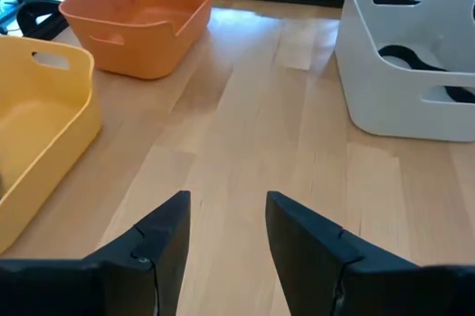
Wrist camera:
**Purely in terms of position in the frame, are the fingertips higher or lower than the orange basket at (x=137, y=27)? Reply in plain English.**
The fingertips are lower in the frame.

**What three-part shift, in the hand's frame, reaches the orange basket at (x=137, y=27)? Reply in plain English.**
The hand-frame displacement from the fingertips to the orange basket at (x=137, y=27) is 7.5 cm to the left, 7.8 cm up and 23.1 cm forward.

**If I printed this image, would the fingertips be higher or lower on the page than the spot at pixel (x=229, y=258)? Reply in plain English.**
The fingertips are higher in the image.

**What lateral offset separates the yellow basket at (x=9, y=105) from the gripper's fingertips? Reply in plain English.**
I need to move sideways to line up with the yellow basket at (x=9, y=105), and the move is 22.8 cm to the left.

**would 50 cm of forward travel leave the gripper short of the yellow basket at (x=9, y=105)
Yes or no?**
no

